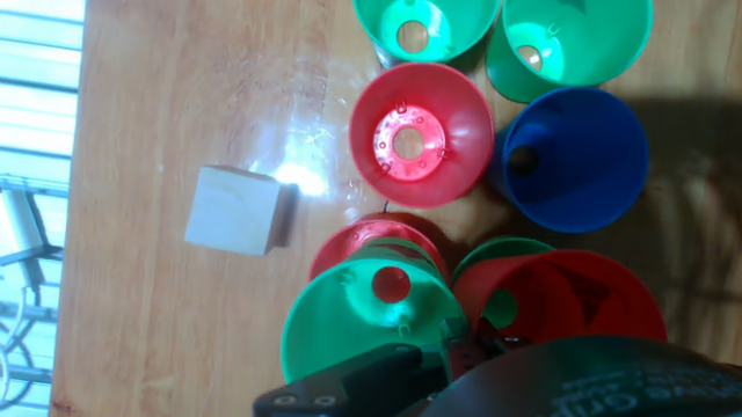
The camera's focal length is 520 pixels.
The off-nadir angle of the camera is 4 degrees.
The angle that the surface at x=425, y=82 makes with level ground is 85 degrees.
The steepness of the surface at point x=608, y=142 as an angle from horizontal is 81 degrees.
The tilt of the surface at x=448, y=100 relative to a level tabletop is 84 degrees.
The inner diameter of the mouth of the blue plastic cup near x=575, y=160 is 7 cm.
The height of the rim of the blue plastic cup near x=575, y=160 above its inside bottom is 9 cm.
